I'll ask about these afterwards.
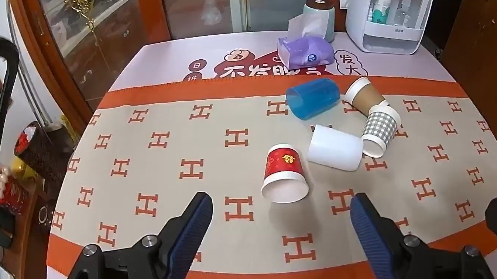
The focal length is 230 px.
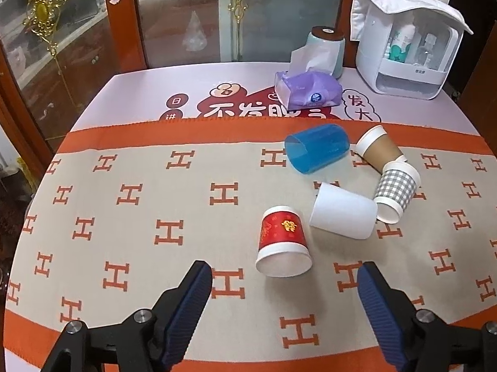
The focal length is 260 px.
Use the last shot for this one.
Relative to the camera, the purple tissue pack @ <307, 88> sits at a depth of 0.545 metres.
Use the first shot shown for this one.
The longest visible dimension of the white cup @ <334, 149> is 0.094 metres.
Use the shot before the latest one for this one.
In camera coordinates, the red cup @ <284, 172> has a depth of 0.332 metres.
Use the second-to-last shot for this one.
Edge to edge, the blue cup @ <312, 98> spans 0.075 metres.
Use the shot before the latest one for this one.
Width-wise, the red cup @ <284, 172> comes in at 0.063 metres.
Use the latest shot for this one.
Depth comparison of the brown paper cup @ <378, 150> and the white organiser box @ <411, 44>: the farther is the white organiser box.
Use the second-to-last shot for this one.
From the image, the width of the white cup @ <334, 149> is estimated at 0.066 metres.
